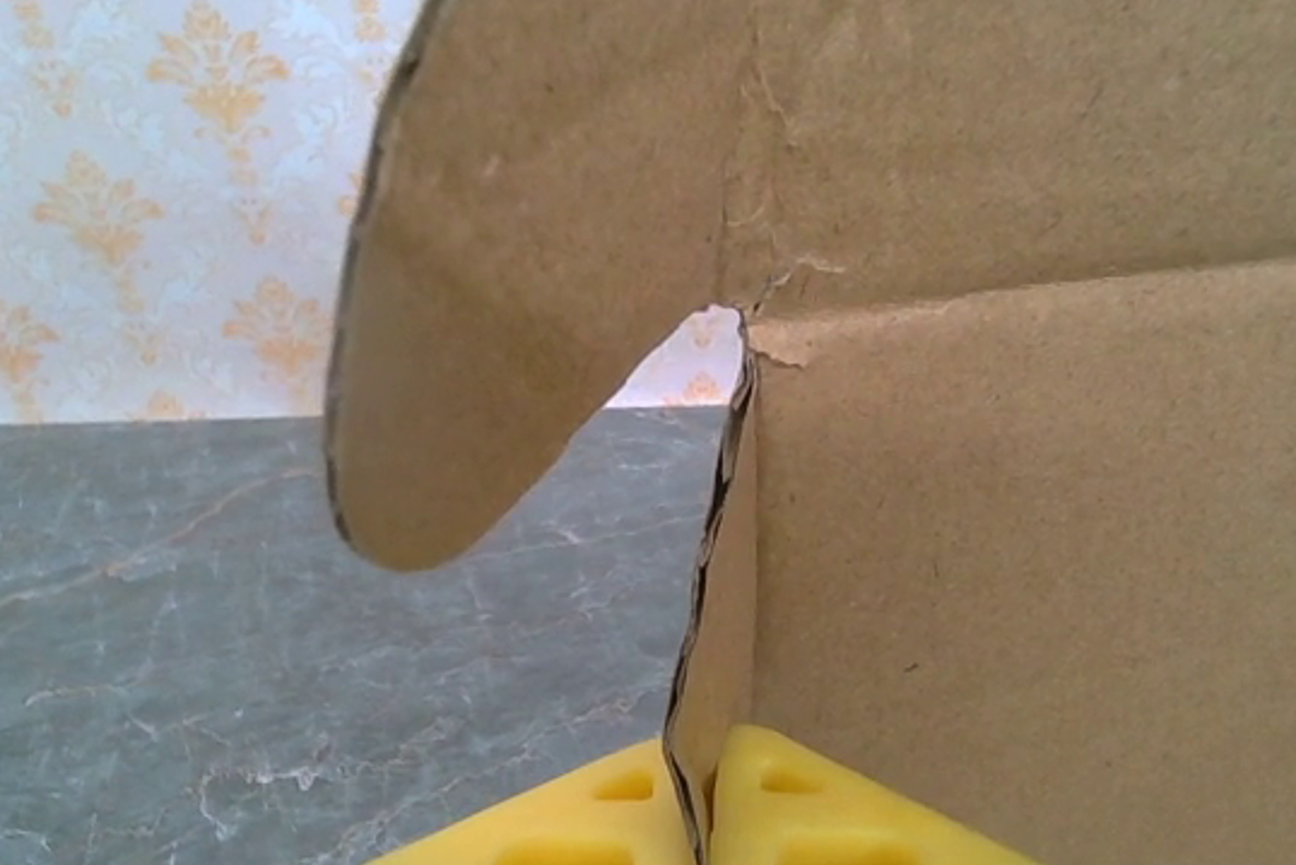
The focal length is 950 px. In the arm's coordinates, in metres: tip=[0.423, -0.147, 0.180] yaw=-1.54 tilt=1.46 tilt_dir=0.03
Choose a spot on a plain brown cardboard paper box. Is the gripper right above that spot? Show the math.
Plain brown cardboard paper box: at (1065, 165)
Going straight down, the gripper lands at: (703, 789)
Gap right in the image ≈ 0.033 m
Gap up in the image ≈ 0.027 m
Image right, in the arm's axes = (cos(yaw), sin(yaw)) = (cos(-1.54), sin(-1.54)) = (0.031, -1.000)
Image up, in the arm's axes = (-sin(yaw), cos(yaw)) = (1.000, 0.031)
Move = gap right × image right + gap up × image up = 0.033 × (0.031, -1.000) + 0.027 × (1.000, 0.031) = (0.028, -0.032) m
Goal = tip + move = (0.423, -0.147) + (0.028, -0.032) = (0.451, -0.179) m
Distance to move = √(0.028² + (-0.032)²) = 0.043 m
Lined up (within 0.02 m)? 0.043 ≥ 0.02, so no
